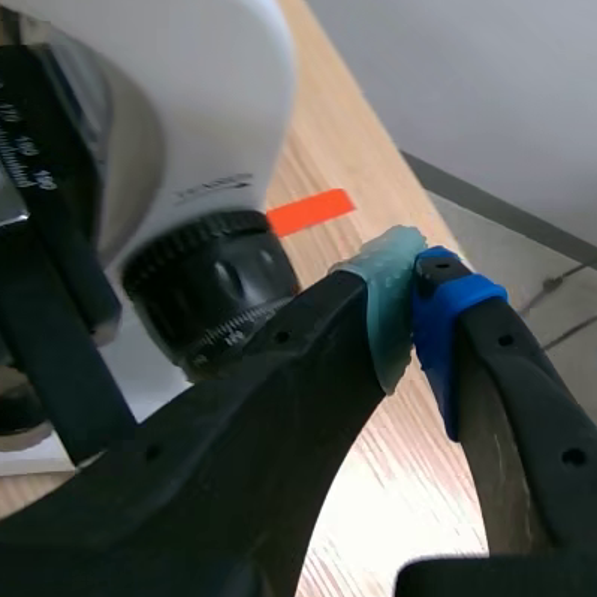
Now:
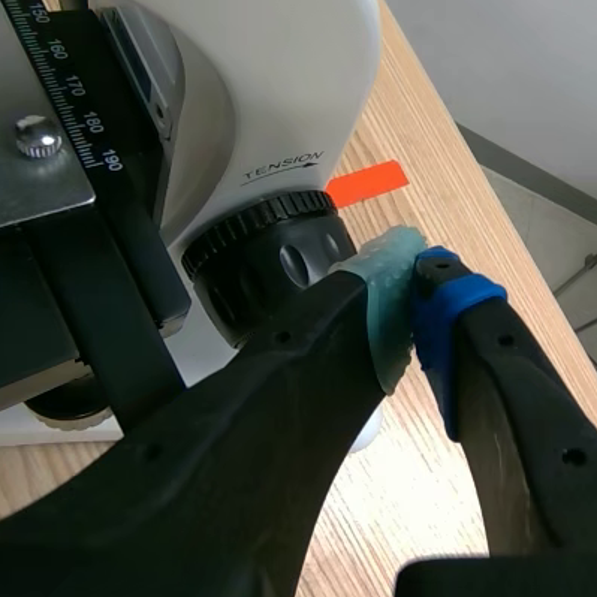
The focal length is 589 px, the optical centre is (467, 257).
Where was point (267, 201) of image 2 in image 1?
[202, 221]
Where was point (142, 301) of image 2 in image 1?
[75, 313]
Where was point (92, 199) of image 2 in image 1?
[25, 216]
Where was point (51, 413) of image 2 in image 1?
out of view
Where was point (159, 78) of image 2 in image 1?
[90, 105]
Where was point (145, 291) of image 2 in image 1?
[78, 304]
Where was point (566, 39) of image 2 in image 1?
[511, 70]
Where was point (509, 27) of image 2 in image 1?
[456, 60]
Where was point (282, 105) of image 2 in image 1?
[210, 126]
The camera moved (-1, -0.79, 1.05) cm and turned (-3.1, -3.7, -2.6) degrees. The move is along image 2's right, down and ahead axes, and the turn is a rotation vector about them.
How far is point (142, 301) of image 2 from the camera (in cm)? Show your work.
Same point in image 1: (75, 313)
Lens distortion: too large to triangulate
Depth by eye ≈ 12.5 cm
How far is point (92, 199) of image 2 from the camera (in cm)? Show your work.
Same point in image 1: (25, 216)
Lens distortion: too large to triangulate
Depth by eye ≈ 12.7 cm
